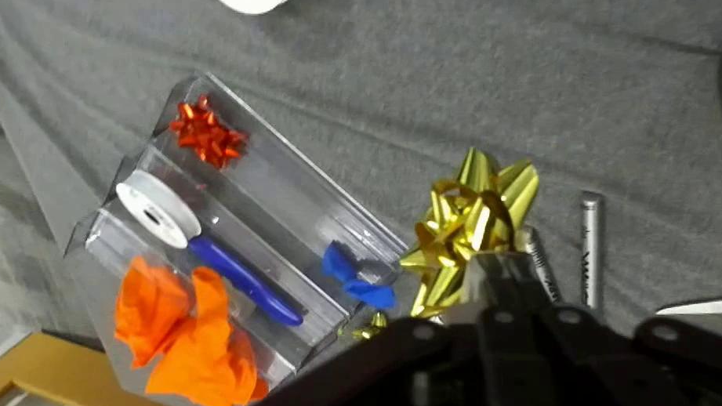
The z-distance from the camera to the shiny gold bow at pixel (x=459, y=225) is 177 millimetres.
Looking through the camera, the spot at pixel (x=376, y=88) is about 466 millimetres away.
Between the spot at pixel (x=94, y=360) and the spot at pixel (x=574, y=236), the one that lies farther from the camera is the spot at pixel (x=94, y=360).
Comparing the spot at pixel (x=506, y=219) with the spot at pixel (x=565, y=30), the nearer to the camera is the spot at pixel (x=506, y=219).
From where the picture was taken, the spot at pixel (x=262, y=320) is about 580 millimetres away.
The depth of the spot at pixel (x=232, y=58) is 511 millimetres.
